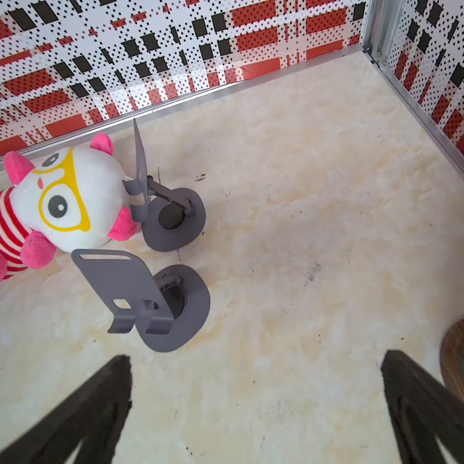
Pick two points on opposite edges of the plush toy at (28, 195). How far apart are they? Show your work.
Physical span ~ 12.6 cm
Endpoints: (14, 152), (50, 261)
Span in pixels = sqrt((50 - 14)**2 + (261 - 152)**2) = 115 px
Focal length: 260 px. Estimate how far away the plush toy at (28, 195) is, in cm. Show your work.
Distance = focal length * physical span / span in pixels = 260 * 12.6 / 115 = 28.5 cm
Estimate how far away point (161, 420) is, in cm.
23.9
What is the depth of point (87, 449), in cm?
7.7
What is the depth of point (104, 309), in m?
0.293
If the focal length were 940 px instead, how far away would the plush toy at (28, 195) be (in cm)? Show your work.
Distance = focal length * physical span / span in pixels = 940 * 12.6 / 115 = 103.0 cm
